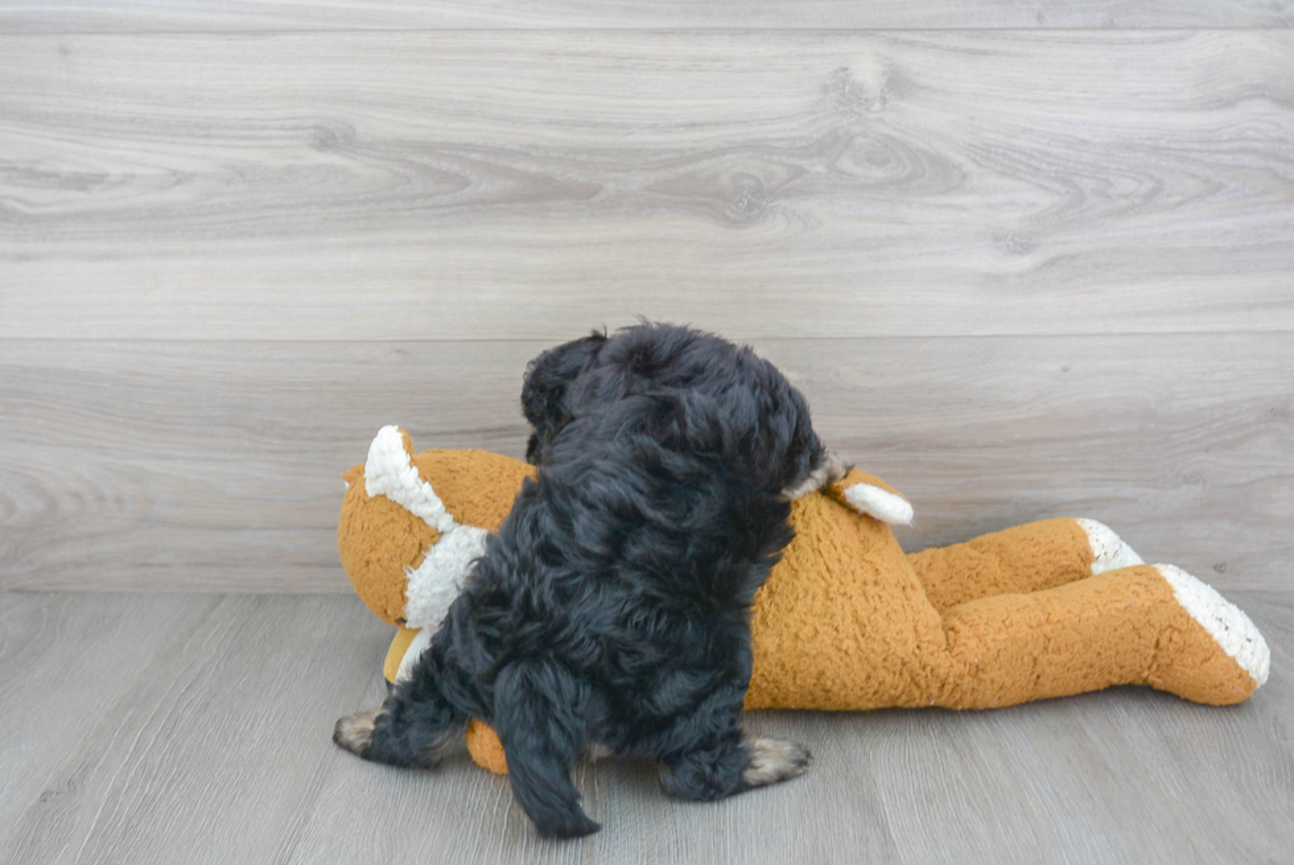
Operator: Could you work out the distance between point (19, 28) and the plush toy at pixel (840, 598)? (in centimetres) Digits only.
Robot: 72.1
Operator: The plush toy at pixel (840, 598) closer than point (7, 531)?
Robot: Yes
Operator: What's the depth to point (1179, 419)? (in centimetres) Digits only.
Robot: 91.0
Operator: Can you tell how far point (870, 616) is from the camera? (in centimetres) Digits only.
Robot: 74.9
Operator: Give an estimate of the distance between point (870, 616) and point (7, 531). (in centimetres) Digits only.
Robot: 70.0
